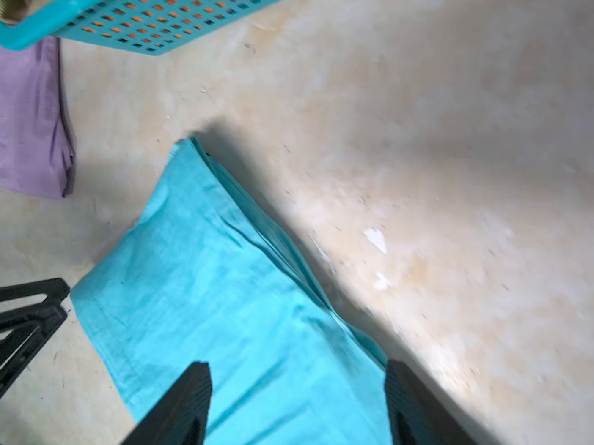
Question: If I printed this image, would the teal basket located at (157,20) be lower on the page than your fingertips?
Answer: no

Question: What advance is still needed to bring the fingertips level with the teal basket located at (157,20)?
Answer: about 17.3 cm

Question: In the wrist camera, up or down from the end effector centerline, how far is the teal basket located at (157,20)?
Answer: 11.5 cm up

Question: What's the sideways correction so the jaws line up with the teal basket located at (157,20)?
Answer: 9.0 cm left

